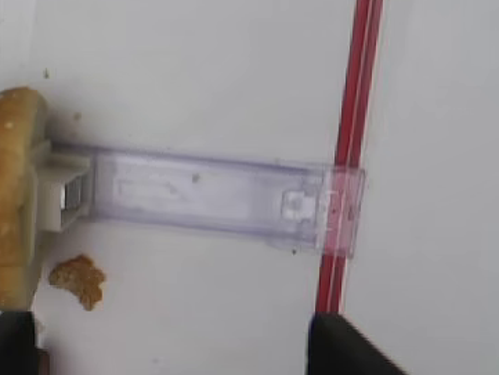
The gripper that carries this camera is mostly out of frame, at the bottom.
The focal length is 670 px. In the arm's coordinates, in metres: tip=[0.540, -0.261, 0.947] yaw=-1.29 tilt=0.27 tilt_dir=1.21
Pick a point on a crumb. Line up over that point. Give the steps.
Crumb: at (76, 276)
Going straight down, the gripper lands at: (258, 168)
Error right in the picture ≈ -0.081 m
Error up in the picture ≈ -0.054 m
Picture right, in the arm's axes = (cos(yaw), sin(yaw)) = (cos(-1.29), sin(-1.29)) = (0.277, -0.961)
Picture up, in the arm's axes = (-sin(yaw), cos(yaw)) = (0.961, 0.277)
Move = error right × picture right + error up × picture up = -0.081 × (0.277, -0.961) + (-0.054) × (0.961, 0.277) = (-0.074, 0.063) m
New position = tip + move = (0.540, -0.261) + (-0.074, 0.063) = (0.466, -0.198) m
Distance to move = √((-0.074)² + 0.063²) = 0.097 m
Lined up already (within 0.02 m)? 0.097 ≥ 0.02, so no
